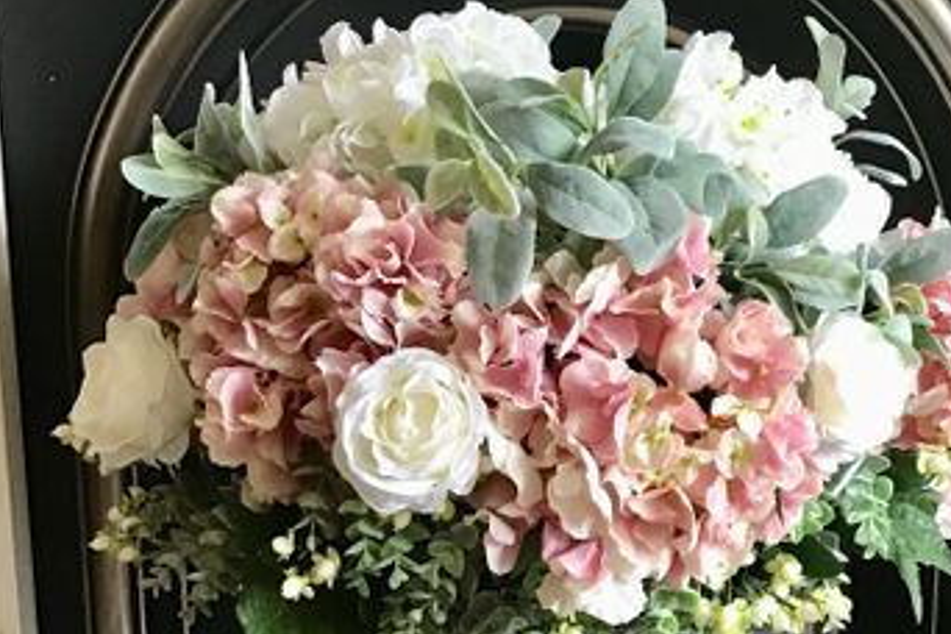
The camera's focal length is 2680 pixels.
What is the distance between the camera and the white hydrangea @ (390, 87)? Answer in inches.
56.5 in
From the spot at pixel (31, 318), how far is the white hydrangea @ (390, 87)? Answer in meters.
0.426 m
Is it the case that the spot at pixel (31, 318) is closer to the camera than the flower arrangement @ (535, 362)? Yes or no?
No
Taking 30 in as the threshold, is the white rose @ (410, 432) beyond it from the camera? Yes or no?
Yes
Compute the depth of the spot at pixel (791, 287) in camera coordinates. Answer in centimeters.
143.1 cm
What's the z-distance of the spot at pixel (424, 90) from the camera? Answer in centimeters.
142.5 cm
